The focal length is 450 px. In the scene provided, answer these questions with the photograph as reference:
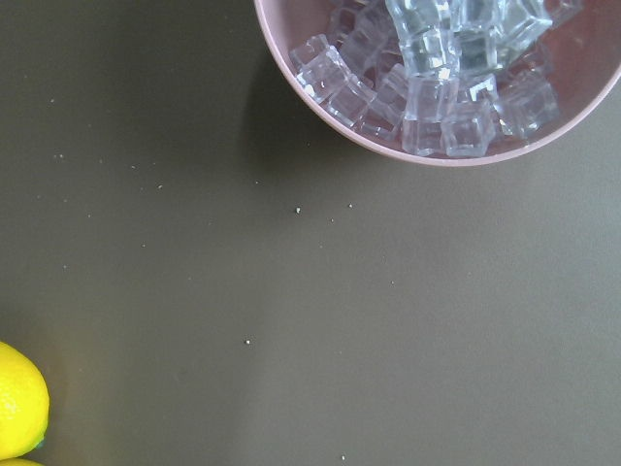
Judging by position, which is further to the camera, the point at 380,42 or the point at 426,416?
the point at 426,416

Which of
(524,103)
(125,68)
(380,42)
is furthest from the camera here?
(125,68)

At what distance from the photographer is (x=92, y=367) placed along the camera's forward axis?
32.2 centimetres

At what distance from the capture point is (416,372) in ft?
1.057

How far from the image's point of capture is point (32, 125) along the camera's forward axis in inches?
12.63

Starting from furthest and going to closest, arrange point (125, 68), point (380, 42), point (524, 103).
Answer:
point (125, 68)
point (380, 42)
point (524, 103)

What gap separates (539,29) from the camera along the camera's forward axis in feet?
0.752

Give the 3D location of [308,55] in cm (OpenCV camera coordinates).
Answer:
(-0.2, -10.3, 26.4)

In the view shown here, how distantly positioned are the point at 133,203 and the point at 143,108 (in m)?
0.068

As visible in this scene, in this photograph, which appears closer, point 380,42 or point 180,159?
point 380,42

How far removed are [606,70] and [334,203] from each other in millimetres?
176

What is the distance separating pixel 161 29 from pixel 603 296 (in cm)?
37.0

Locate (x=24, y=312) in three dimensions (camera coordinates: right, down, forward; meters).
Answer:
(-0.206, 0.058, 0.321)

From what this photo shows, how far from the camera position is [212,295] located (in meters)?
0.322

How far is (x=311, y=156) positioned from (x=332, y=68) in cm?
7.7

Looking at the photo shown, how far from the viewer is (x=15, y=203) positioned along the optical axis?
32.1cm

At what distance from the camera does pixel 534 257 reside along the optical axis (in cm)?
32.2

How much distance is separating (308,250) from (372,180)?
68mm

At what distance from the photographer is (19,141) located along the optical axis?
0.321 meters

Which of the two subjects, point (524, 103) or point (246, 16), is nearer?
point (524, 103)

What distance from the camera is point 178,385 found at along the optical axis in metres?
0.322

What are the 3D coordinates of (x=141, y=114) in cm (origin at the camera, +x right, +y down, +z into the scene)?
(-12.2, -8.4, 32.1)

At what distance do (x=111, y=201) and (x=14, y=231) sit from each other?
2.88 inches
